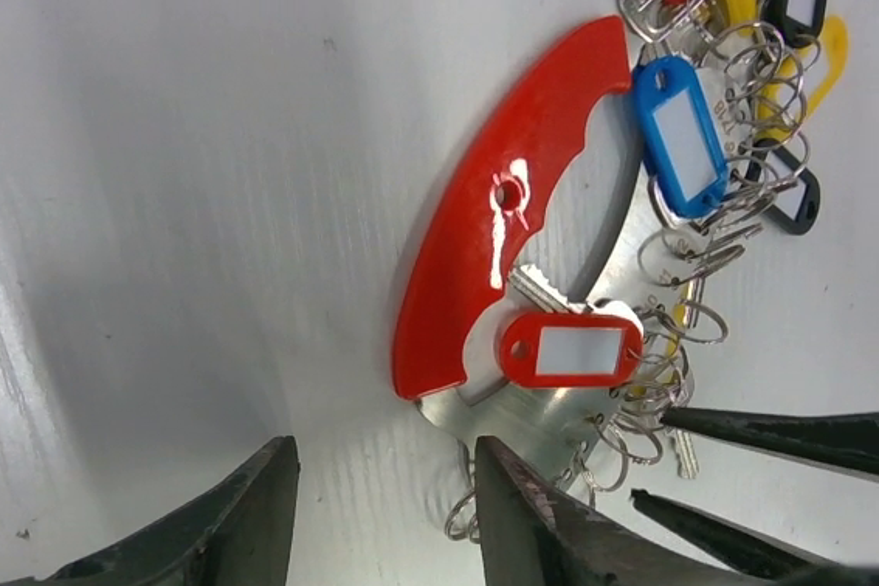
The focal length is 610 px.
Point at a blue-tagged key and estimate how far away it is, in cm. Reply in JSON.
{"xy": [684, 154], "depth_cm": 17.7}
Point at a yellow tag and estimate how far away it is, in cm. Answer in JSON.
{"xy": [825, 72], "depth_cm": 20.7}
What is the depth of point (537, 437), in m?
0.19
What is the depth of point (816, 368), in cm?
24.7
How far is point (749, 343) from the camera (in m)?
0.22
